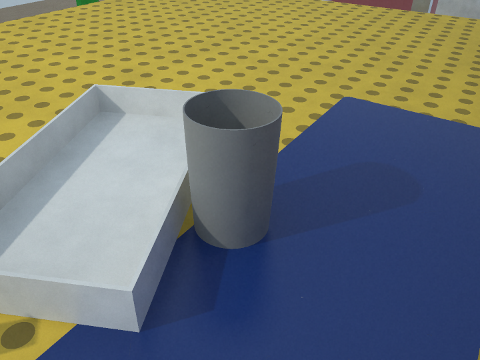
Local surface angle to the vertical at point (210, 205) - 2 deg
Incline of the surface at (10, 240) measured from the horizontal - 0 deg
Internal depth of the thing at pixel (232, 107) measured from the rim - 92 millimeters
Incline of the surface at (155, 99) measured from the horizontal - 90 deg
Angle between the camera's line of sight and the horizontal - 34 deg
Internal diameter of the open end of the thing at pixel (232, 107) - 63 millimeters
